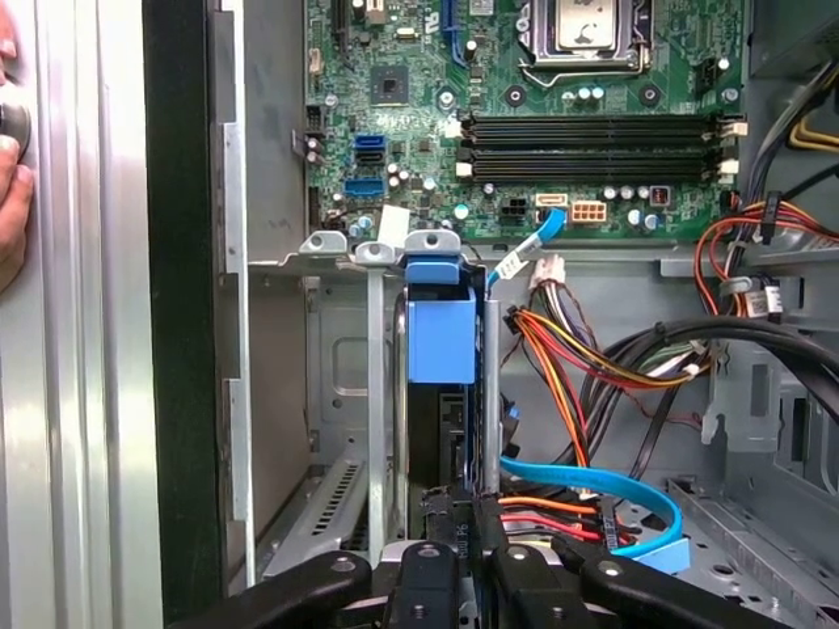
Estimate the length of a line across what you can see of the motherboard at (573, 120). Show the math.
True size ≈ 23.8 cm
Edge pixels: (307, 120), (741, 120)
Size in pixels = 741 − 307 = 434 px
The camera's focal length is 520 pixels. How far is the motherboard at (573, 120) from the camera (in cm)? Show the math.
Depth = focal length × true size / size in pixels = 520 × 23.8 / 434 = 28.5 cm
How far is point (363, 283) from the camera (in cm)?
31.9
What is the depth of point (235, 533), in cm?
16.1
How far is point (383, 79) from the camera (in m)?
0.298
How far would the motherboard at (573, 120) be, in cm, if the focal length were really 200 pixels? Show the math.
Depth = focal length × true size / size in pixels = 200 × 23.8 / 434 = 11.0 cm
